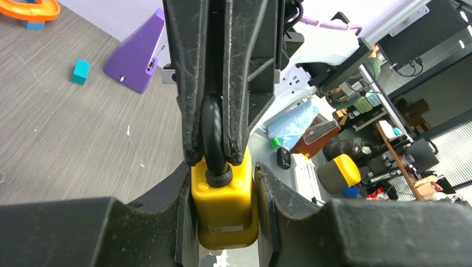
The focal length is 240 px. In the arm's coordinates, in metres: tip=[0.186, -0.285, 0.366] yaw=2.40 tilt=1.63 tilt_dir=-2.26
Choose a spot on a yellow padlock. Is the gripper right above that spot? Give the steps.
Yellow padlock: at (226, 203)
Spot straight below the gripper: below the picture
Gap right in the picture ≈ -0.021 m
Gap up in the picture ≈ -0.045 m (measured in the arm's xy plane; from this camera angle, the point appears above the landing spot)
Picture right, in the arm's axes = (cos(yaw), sin(yaw)) = (cos(2.40), sin(2.40)) = (-0.737, 0.675)
Picture up, in the arm's axes = (-sin(yaw), cos(yaw)) = (-0.675, -0.737)
Move = gap right · picture right + gap up · picture up = -0.021 · (-0.737, 0.675) + (-0.045) · (-0.675, -0.737) = (0.046, 0.019) m
Target = tip + move = (0.186, -0.285) + (0.046, 0.019) = (0.232, -0.266) m
Distance to move = √(0.046² + 0.019²) = 0.050 m
Lined up (within 0.02 m)? 0.050 ≥ 0.02, so no
